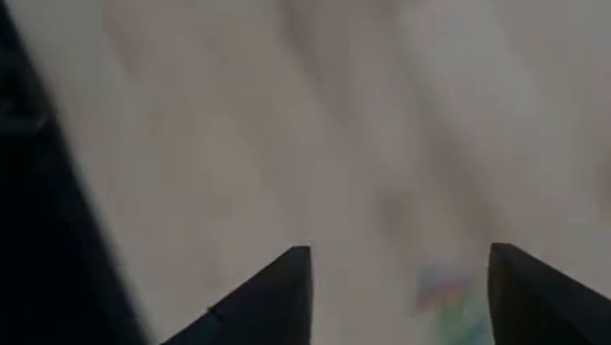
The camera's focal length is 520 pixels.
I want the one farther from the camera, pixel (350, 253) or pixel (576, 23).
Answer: pixel (350, 253)
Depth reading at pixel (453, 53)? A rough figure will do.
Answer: ~23 cm
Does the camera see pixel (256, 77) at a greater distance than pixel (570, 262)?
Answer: yes
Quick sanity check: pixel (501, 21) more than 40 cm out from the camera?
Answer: no
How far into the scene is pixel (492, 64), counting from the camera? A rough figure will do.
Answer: ~22 cm
